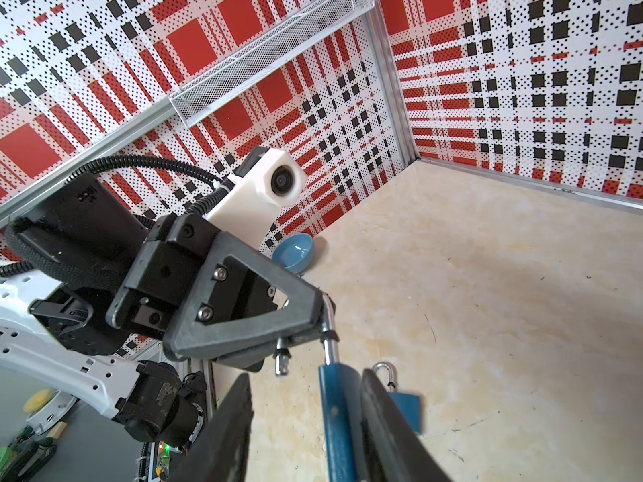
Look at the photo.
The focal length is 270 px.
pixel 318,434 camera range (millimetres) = 388
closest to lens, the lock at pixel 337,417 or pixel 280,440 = lock at pixel 337,417
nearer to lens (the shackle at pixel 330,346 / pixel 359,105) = shackle at pixel 330,346
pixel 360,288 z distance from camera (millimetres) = 543
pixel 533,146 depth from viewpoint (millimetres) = 559
